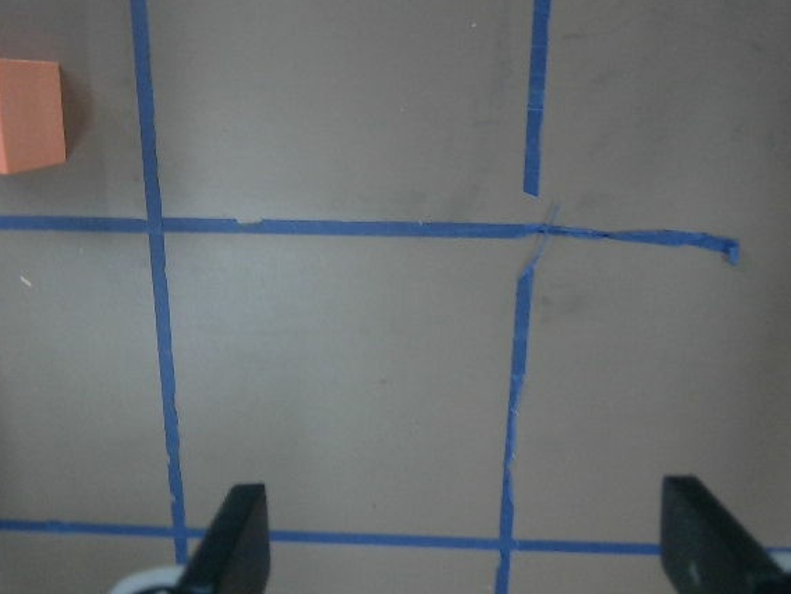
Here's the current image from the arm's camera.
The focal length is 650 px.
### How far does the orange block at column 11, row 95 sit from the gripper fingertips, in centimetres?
34.8

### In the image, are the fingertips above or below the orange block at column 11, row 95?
below

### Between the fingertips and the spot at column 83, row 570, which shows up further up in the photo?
the fingertips

